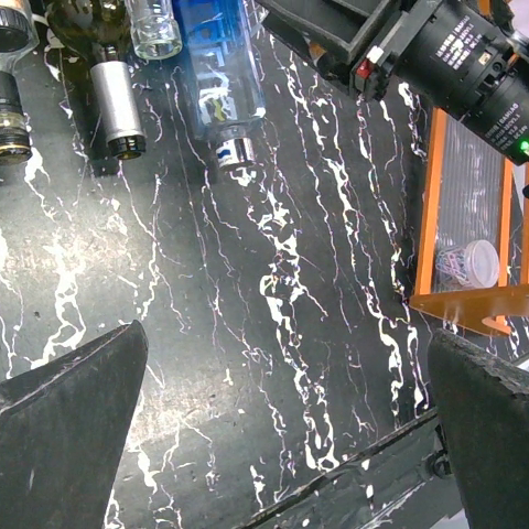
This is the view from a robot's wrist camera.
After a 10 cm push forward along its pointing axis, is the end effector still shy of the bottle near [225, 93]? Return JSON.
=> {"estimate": true}
